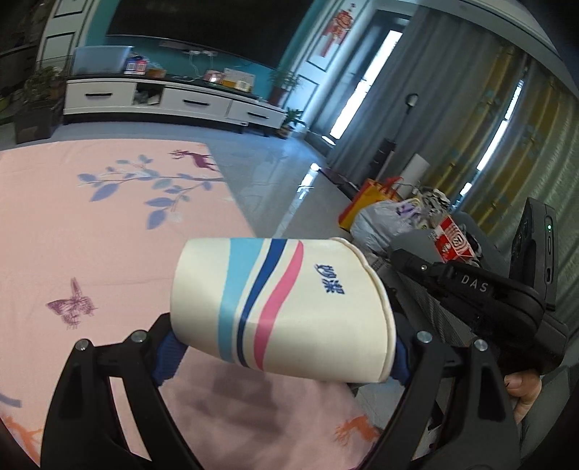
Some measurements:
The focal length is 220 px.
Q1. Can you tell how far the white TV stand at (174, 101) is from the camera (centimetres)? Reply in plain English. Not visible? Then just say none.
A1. The white TV stand at (174, 101) has a depth from the camera of 145.5 centimeters.

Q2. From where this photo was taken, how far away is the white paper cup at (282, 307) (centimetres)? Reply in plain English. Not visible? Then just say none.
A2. The white paper cup at (282, 307) is at a depth of 7.4 centimeters.

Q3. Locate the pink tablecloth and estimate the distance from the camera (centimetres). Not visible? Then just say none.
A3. (91, 235), 20.9 centimeters

